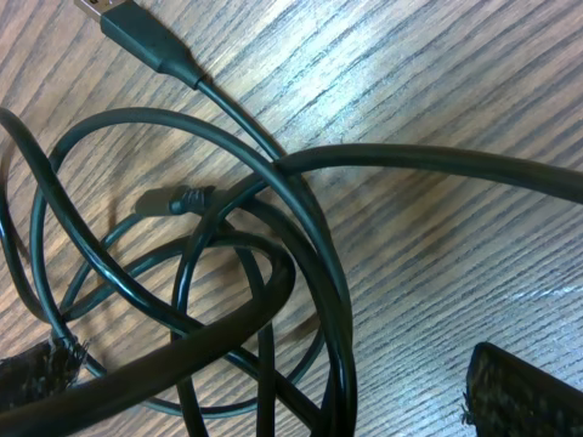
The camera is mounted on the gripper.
Relative to my gripper, is the small USB-type plug at (131,26) on the left or the right?
a. left b. right
a. left

Is the small USB-type plug at (131,26) still farther away than 0.04 m along the line the tool tip is pointing?
a. No b. Yes
b. Yes

Which vertical adjustment, up or down in the camera picture, aims the jaws straight at the small USB-type plug at (131,26)?
a. down b. up
b. up

